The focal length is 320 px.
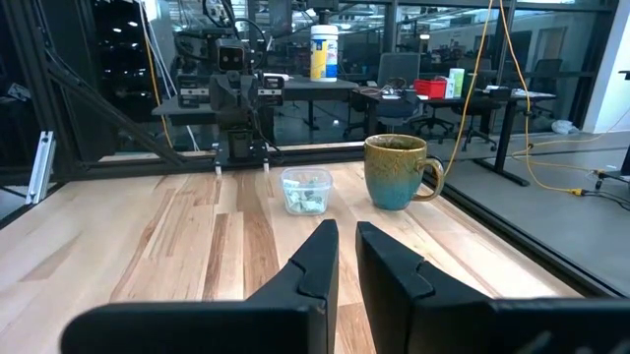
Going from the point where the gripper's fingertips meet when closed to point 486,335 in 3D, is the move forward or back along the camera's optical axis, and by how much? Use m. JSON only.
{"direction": "back", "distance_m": 0.071}

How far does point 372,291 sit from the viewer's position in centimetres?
8.5

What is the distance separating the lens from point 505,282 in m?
0.379

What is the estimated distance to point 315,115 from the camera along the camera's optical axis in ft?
12.174

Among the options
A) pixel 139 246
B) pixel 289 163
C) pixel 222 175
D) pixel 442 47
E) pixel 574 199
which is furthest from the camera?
pixel 442 47

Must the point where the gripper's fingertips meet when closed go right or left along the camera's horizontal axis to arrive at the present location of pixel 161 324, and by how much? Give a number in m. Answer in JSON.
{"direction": "left", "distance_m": 0.028}

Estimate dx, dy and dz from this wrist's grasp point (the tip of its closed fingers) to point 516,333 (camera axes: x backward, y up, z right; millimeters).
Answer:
(73, 0, 12)

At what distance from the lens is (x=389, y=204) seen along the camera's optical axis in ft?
1.763

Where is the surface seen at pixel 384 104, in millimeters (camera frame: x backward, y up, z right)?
(-2508, 571, 501)

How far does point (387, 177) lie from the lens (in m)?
0.510

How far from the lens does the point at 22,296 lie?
1.139 feet

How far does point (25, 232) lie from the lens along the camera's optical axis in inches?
18.49

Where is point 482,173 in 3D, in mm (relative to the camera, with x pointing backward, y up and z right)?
(-3219, 40, 1640)

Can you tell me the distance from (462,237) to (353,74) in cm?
342.6

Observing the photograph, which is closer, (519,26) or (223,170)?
(223,170)

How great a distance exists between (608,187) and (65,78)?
3826mm

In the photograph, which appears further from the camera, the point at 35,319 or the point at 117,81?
the point at 117,81

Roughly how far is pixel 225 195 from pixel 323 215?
19.9 centimetres

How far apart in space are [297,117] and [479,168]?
209.0 centimetres

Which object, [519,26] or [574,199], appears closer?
[574,199]

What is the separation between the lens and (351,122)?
3.510 m

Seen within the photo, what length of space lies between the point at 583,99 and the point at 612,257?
324.2 cm

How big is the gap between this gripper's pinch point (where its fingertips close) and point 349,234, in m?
0.375

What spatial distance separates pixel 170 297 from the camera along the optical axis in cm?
35.1

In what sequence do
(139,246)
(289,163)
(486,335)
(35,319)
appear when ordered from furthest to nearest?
(289,163) > (139,246) > (35,319) > (486,335)

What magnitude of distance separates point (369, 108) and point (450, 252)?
7.570 feet

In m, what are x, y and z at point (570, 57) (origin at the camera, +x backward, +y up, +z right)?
(-4.097, 1.555, 3.233)
